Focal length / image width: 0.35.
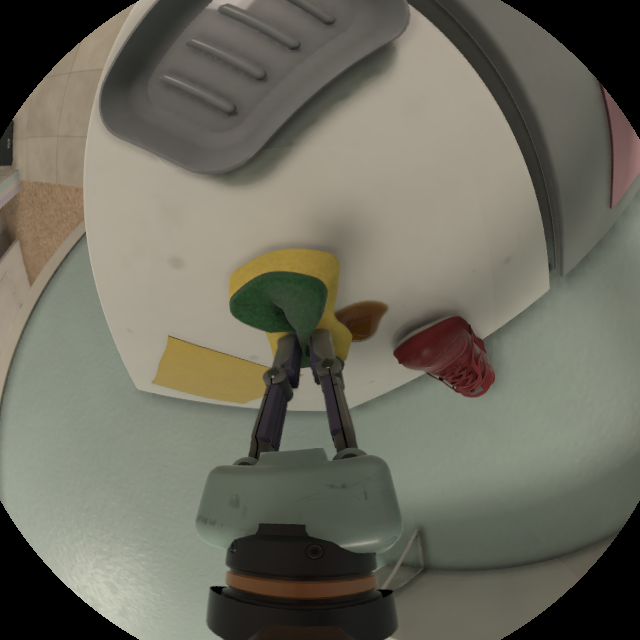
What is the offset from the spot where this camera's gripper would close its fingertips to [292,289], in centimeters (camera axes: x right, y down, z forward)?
(-0.5, -3.6, -2.3)

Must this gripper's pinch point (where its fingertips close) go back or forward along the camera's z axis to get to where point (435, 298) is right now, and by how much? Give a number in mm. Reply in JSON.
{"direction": "forward", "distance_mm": 83}

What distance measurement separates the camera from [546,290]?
231 mm

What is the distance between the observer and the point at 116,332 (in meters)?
0.181

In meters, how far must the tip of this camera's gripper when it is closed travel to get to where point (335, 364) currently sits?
0.031

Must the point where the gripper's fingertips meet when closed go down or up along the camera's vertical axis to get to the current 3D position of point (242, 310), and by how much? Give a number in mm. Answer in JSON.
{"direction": "up", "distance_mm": 26}

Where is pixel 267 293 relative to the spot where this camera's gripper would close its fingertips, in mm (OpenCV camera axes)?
(-18, -35, -16)

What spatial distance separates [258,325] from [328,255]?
5.5 centimetres

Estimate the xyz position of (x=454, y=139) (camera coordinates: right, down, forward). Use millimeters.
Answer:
(79, -106, 82)

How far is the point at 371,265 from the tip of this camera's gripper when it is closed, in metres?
0.087

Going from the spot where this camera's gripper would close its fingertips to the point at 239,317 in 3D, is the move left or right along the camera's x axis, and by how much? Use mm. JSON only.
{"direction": "left", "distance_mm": 34}

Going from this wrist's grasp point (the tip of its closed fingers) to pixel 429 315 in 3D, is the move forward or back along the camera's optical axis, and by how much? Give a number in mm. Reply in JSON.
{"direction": "forward", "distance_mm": 109}

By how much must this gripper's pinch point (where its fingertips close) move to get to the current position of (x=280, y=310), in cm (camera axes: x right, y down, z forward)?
(-1.5, -2.7, 0.3)

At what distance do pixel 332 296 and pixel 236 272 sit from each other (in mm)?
59

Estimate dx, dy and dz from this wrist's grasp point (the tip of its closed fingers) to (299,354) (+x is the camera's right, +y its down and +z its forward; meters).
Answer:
(-0.004, 0.000, 0.004)

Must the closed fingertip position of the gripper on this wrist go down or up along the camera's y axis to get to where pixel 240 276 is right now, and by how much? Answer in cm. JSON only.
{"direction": "up", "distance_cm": 4.5}

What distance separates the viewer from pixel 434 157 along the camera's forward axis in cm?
9.3

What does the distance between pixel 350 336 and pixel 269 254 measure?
8.8 cm

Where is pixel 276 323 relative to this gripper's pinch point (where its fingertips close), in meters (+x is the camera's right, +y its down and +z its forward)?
(-0.017, -0.019, -0.001)

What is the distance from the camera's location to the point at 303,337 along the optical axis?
12.7 centimetres
